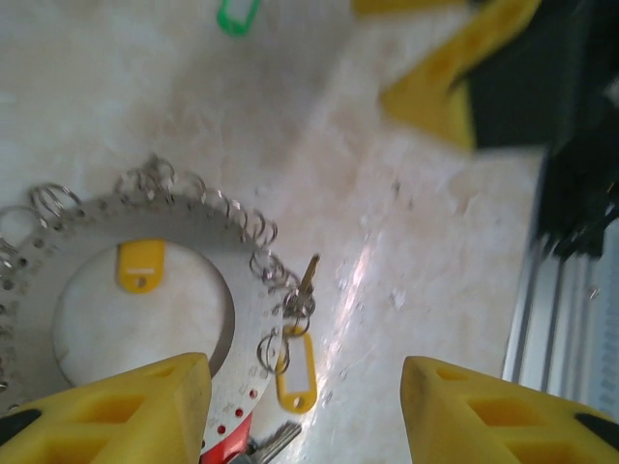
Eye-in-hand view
If the right side of the image is trimmed away right up to the gripper, is the yellow key located at (142, 256) removed?
1: yes
2: no
2
Sweeping upward from the bottom border of the picture, would the yellow key located at (142, 256) be reached before the green key tag located at (230, 18)?
1: no
2: yes
2
If a tool sits on the right side of the green key tag located at (230, 18) in the camera's view and pushes it sideways, will the green key tag located at (230, 18) move away from the gripper?
1: yes
2: no
1
Suppose the image were accidentally flipped top-to-bottom. On which side of centre would the yellow key located at (142, 256) then be, right or left?
1: right
2: left
2
Trimming the image from the bottom edge upward, which of the green key tag located at (230, 18) or the yellow key located at (142, 256) stays visible longer?
1: the green key tag
2: the yellow key
1
